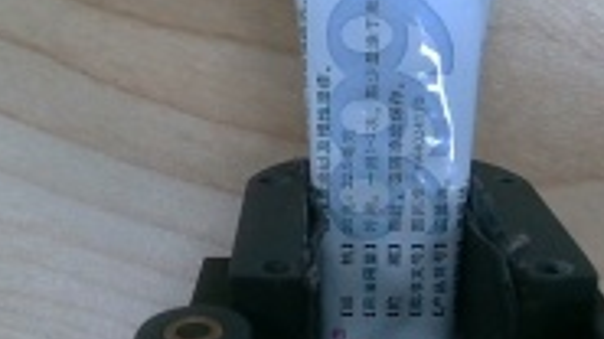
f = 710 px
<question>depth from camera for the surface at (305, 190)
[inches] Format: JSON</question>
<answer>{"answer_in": 3}</answer>
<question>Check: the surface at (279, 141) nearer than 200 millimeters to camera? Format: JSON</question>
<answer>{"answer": true}</answer>
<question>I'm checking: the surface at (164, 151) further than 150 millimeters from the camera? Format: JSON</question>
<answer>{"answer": false}</answer>
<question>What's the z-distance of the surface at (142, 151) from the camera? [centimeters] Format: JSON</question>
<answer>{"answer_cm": 11}</answer>
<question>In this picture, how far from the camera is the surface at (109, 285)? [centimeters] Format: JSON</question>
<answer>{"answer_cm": 12}</answer>
